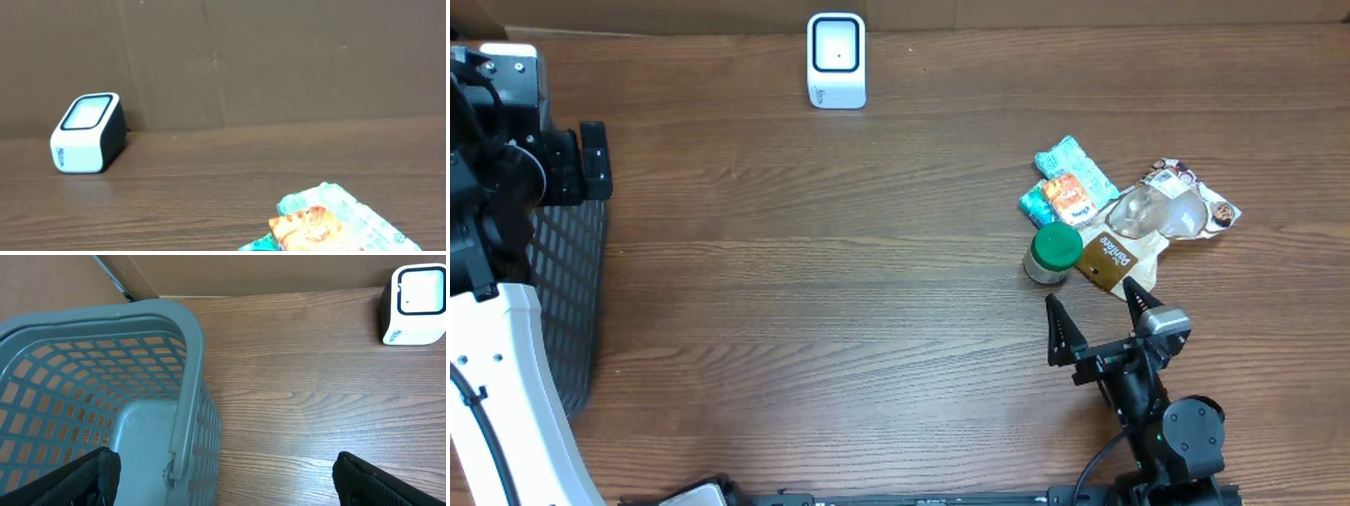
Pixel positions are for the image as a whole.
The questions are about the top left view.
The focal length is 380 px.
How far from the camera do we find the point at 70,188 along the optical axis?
0.529 m

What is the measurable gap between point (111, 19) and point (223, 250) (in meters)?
0.434

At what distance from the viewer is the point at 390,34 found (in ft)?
1.811

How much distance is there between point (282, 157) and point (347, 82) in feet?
0.532

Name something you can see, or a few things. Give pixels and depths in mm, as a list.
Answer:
- cardboard wall [310, 20]: 564 mm

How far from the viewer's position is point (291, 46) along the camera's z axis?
1.916 feet

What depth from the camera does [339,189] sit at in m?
0.384

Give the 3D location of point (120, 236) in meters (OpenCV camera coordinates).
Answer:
(-0.116, 0.124, 0.411)

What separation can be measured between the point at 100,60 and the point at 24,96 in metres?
0.206

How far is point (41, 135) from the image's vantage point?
76.4cm

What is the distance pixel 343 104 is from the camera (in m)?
0.606

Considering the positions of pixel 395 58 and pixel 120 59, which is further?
pixel 120 59

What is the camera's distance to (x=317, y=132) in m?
0.581

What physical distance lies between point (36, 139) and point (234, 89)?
1.377 ft

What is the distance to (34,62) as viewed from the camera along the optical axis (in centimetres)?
69.7

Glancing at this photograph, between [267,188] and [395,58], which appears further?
[395,58]

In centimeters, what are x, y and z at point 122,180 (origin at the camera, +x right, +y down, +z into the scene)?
(-14.4, 7.8, 53.0)

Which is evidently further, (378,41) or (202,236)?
(378,41)
